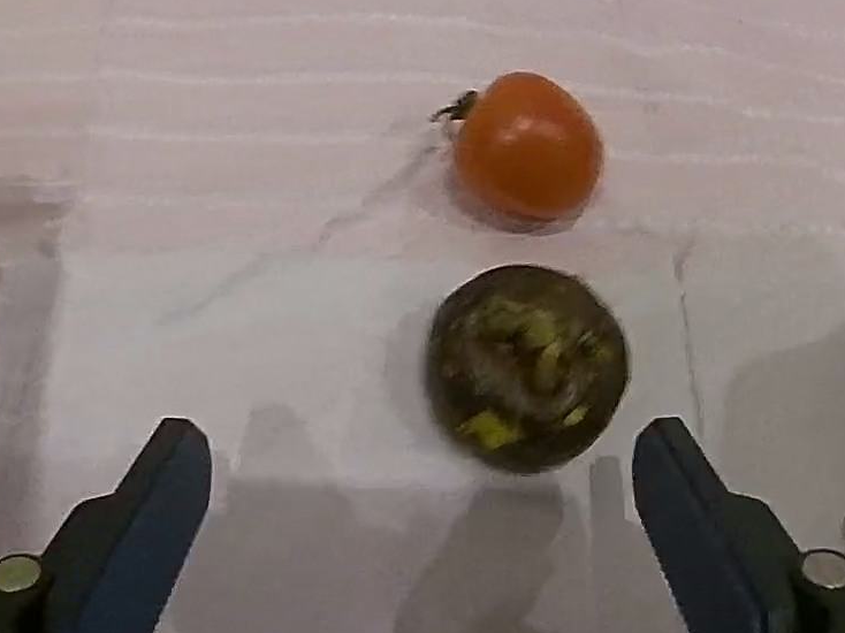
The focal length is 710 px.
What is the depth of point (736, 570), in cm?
7.2
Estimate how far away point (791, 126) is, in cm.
19.0
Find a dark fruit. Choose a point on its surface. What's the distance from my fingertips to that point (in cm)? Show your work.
Where the fingertips would meet: at (423, 427), depth ~ 13.1 cm
Dark fruit: at (528, 367), depth ~ 13.1 cm
Forward = object depth - fingertip depth = 13.1 - 13.1 = 0.0 cm
Right of the fingertips ~ 2.0 cm
Down from the fingertips ~ -1.1 cm
Distance = sqrt(forward**2 + right**2 + down**2) = sqrt(0.0**2 + 2.0**2 + (-1.1)**2) = 2.3 cm
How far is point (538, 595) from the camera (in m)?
0.133
